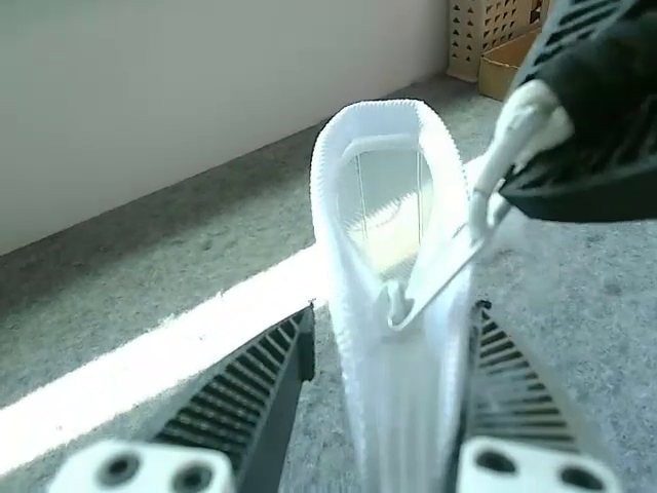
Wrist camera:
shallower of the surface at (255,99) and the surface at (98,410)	The surface at (98,410).
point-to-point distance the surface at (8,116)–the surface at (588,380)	51.4 cm.
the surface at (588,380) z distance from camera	29.4 cm.
